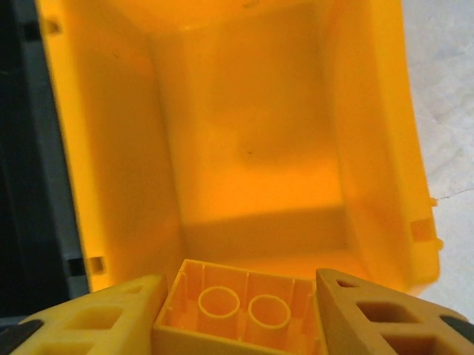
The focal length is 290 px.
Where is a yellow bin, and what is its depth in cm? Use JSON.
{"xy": [221, 149], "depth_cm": 17.3}
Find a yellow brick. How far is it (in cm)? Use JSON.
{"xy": [237, 311], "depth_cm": 8.3}
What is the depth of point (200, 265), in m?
0.093
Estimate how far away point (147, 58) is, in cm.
16.3
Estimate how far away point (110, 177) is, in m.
0.115
